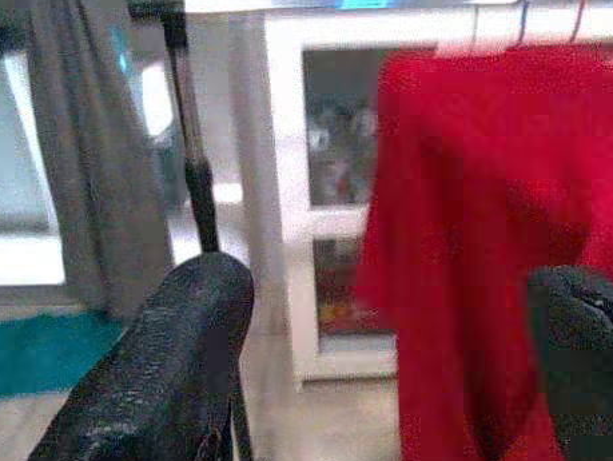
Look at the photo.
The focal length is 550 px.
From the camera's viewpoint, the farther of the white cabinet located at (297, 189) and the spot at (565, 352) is the white cabinet located at (297, 189).
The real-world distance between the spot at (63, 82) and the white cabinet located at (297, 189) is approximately 55.8cm.
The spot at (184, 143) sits 60.0cm from the camera.
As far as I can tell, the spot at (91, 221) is 126.5cm from the camera.
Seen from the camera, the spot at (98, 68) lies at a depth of 113.0cm.
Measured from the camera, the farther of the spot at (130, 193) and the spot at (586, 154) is the spot at (130, 193).
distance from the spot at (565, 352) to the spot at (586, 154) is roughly 17.3cm
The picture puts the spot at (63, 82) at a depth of 115.1cm.
